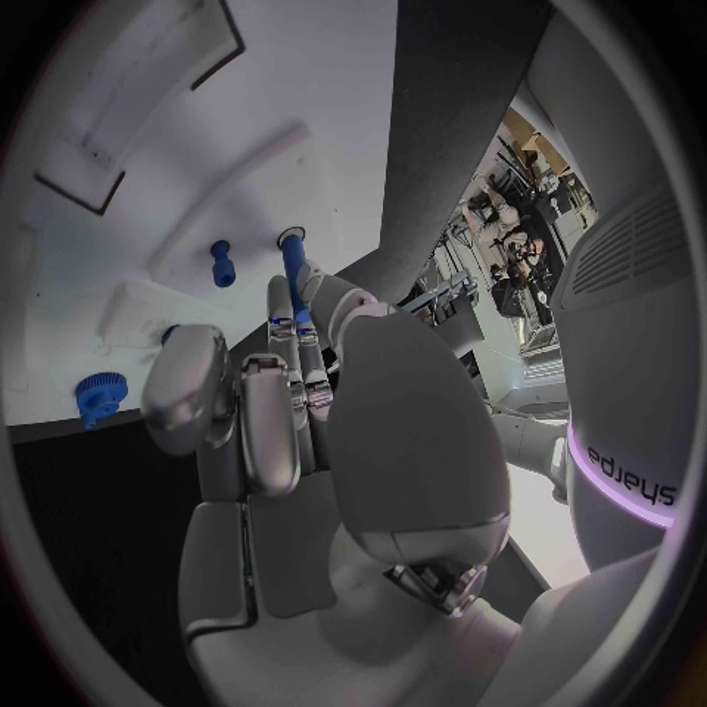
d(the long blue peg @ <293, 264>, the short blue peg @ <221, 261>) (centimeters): 4.7
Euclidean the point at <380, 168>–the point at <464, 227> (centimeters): 322.2
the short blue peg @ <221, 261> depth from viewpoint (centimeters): 9.6
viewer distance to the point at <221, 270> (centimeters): 9.6
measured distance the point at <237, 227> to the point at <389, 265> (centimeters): 26.7
